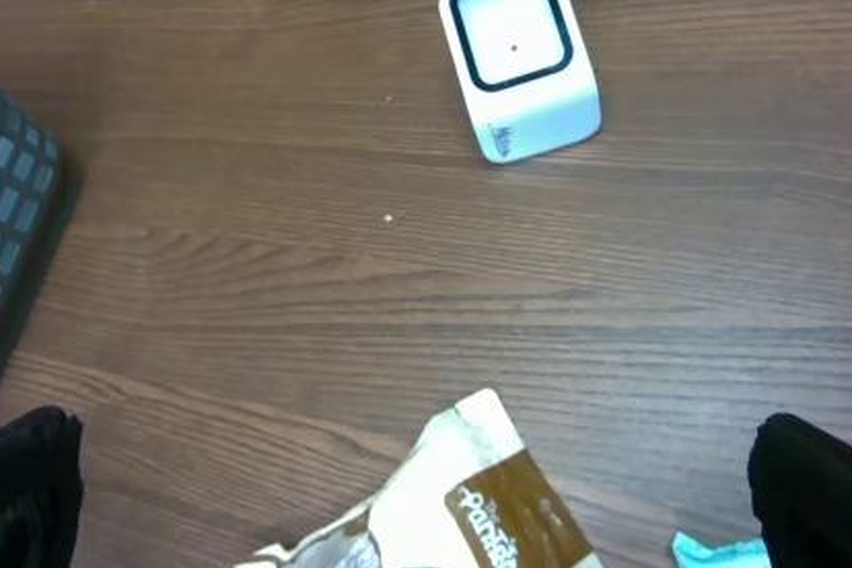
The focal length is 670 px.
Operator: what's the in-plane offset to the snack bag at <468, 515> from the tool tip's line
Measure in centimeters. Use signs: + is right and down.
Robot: [2.0, 25.3]
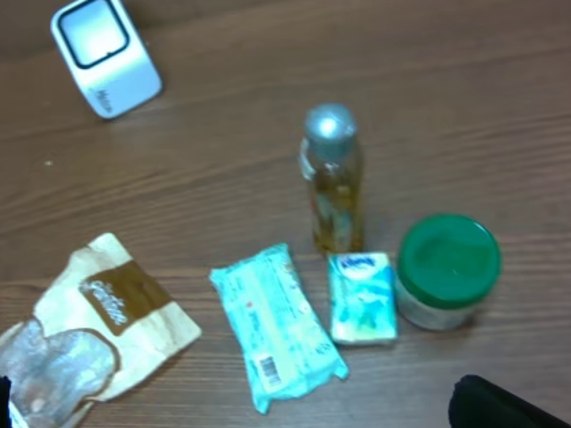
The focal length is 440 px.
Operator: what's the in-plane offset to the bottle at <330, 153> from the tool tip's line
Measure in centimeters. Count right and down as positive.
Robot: [5.6, -0.2]
